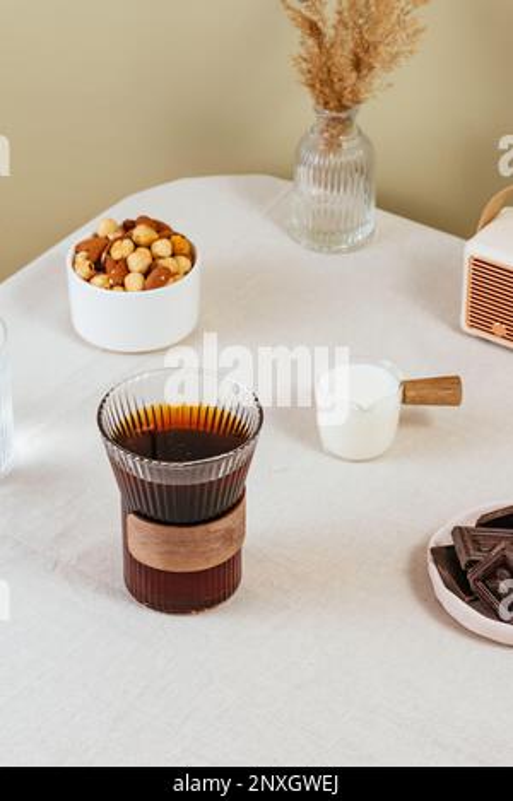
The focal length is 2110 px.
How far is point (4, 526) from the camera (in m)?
1.23
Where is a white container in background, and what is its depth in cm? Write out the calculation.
Pixel: (134, 313)
Endpoints: (70, 313), (199, 313)
Size in the image = 199 - 70 = 129 px
True size: about 8.3 cm
Depth = focal length * true size / size in the image = 2110 * 8.3 / 129 = 135.8 cm
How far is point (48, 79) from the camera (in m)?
1.70
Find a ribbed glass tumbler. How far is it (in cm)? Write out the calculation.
Pixel: (180, 479)
Endpoints: (178, 371), (183, 612)
Size in the image = sqrt((183 - 178)^2 + (612 - 371)^2) = 241 px
True size: about 13.3 cm
Depth = focal length * true size / size in the image = 2110 * 13.3 / 241 = 116.4 cm
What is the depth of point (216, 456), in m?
1.12
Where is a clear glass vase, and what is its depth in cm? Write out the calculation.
Pixel: (334, 185)
Endpoints: (330, 251), (337, 113)
Size in the image = sqrt((337 - 330)^2 + (251 - 113)^2) = 138 px
True size: about 9.8 cm
Depth = focal length * true size / size in the image = 2110 * 9.8 / 138 = 149.8 cm
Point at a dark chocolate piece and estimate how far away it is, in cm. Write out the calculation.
Pixel: (452, 572)
Endpoints: (438, 547), (469, 602)
Size in the image = sqrt((469 - 438)^2 + (602 - 547)^2) = 63 px
True size: about 3.5 cm
Depth = focal length * true size / size in the image = 2110 * 3.5 / 63 = 117.2 cm
